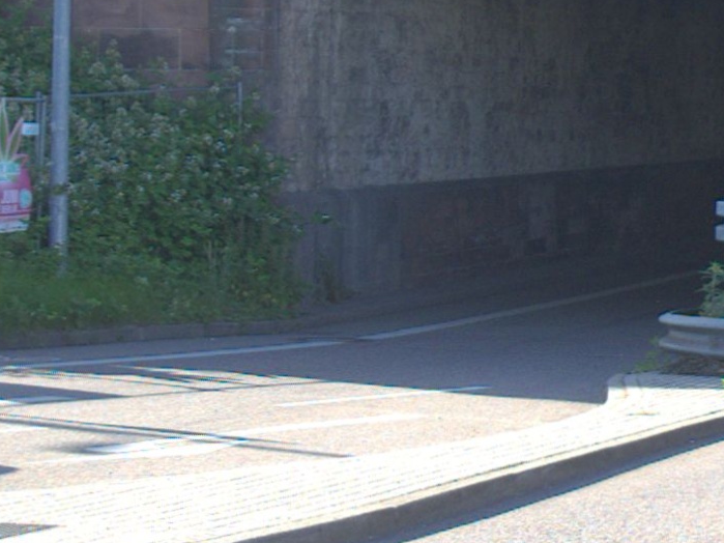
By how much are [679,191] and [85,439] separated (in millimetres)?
31264

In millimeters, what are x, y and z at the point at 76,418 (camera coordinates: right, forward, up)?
(-1794, 22416, -915)

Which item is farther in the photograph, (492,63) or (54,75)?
(492,63)

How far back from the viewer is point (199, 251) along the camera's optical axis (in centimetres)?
3366

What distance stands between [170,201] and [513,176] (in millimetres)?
10663

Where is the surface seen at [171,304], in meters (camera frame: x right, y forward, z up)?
(-1.69, 31.64, -0.29)

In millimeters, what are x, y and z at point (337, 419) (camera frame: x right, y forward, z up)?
(-162, 22811, -940)

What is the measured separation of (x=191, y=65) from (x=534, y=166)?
9.98 meters

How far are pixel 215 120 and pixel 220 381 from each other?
836 centimetres

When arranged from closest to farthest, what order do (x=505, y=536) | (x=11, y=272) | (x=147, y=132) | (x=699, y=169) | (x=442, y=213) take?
(x=505, y=536) → (x=11, y=272) → (x=147, y=132) → (x=442, y=213) → (x=699, y=169)

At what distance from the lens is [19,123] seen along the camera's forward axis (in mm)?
33512

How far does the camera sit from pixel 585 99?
152ft

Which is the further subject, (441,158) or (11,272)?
(441,158)

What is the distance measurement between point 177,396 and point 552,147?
2037 cm

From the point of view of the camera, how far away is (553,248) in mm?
44423

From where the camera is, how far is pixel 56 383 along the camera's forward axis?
25617 millimetres

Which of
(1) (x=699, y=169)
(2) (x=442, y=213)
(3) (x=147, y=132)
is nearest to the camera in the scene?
(3) (x=147, y=132)

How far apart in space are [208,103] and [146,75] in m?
0.68

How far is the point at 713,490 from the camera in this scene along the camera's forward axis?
17.9m

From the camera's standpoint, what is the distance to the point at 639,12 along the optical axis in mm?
49160

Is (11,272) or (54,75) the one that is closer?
(11,272)

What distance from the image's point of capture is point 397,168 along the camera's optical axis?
38450 millimetres

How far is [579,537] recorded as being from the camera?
1551 centimetres
